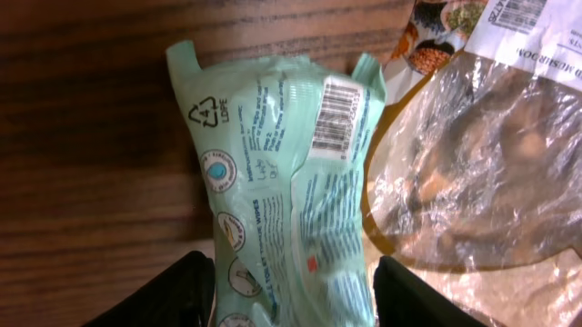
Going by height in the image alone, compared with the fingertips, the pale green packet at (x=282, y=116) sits higher.
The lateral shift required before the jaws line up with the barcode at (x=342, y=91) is 1.6 centimetres to the right.
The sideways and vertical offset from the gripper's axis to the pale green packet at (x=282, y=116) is 0.2 centimetres to the left and 4.8 centimetres up.
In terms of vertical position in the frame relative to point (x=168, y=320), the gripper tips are further up.
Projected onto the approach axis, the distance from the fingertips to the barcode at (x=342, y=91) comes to 1.7 centimetres.
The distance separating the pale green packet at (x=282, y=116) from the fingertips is 4.9 centimetres.
